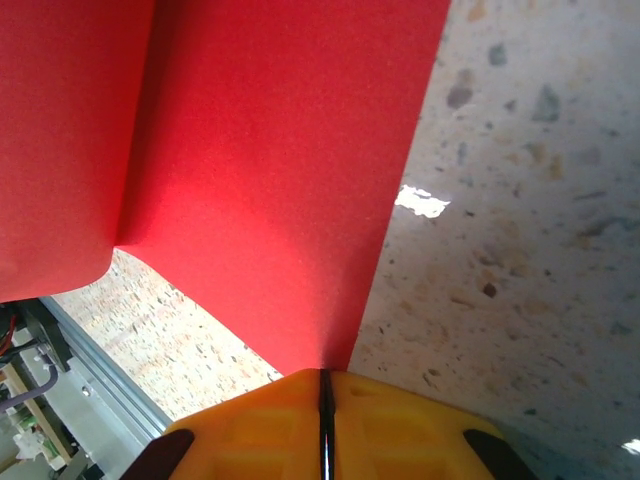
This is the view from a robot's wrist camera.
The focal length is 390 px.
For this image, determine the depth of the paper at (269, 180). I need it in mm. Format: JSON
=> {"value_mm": 76}
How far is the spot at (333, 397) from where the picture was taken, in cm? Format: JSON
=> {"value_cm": 7.4}
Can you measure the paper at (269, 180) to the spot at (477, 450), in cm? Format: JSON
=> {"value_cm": 5.7}
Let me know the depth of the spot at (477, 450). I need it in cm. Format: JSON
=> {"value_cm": 5.6}
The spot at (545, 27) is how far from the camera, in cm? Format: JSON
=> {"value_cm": 3.9}
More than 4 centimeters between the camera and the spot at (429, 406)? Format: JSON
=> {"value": true}
